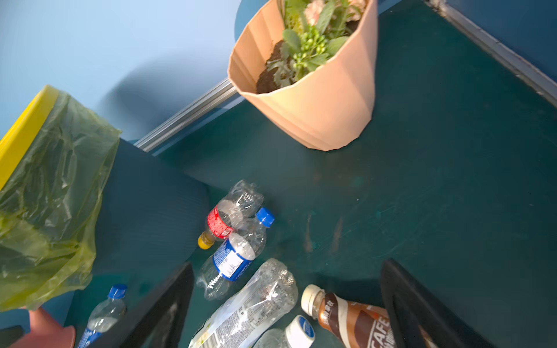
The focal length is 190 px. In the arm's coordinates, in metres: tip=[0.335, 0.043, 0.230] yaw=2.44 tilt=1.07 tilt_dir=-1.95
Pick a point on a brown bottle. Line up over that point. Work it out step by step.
Brown bottle: at (358, 323)
Spot straight below the gripper: (359, 275)
Error right in the image ≈ 0.000 m
Error up in the image ≈ -0.042 m
Image right, in the arm's axes = (cos(yaw), sin(yaw)) = (cos(2.44), sin(2.44)) = (-0.764, 0.645)
Image up, in the arm's axes = (-sin(yaw), cos(yaw)) = (-0.645, -0.764)
Move = error right × image right + error up × image up = 0.000 × (-0.764, 0.645) + (-0.042) × (-0.645, -0.764) = (0.027, 0.032) m
Target = tip + move = (0.335, 0.043) + (0.027, 0.032) = (0.362, 0.075) m
Distance to move = √(0.027² + 0.032²) = 0.042 m
Lined up before the move (within 0.02 m)? 0.042 ≥ 0.02, so no
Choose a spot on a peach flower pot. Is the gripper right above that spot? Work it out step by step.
Peach flower pot: at (322, 109)
Spot straight below the gripper: (359, 275)
Error right in the image ≈ 0.012 m, ignoring height (the point only appears left of the landing spot because of the viewpoint)
Error up in the image ≈ 0.164 m
Image right, in the arm's axes = (cos(yaw), sin(yaw)) = (cos(2.44), sin(2.44)) = (-0.764, 0.645)
Image up, in the arm's axes = (-sin(yaw), cos(yaw)) = (-0.645, -0.764)
Move = error right × image right + error up × image up = 0.012 × (-0.764, 0.645) + 0.164 × (-0.645, -0.764) = (-0.115, -0.118) m
Target = tip + move = (0.335, 0.043) + (-0.115, -0.118) = (0.220, -0.075) m
Distance to move = √((-0.115)² + (-0.118)²) = 0.165 m
Lined up (within 0.02 m)? 0.165 ≥ 0.02, so no
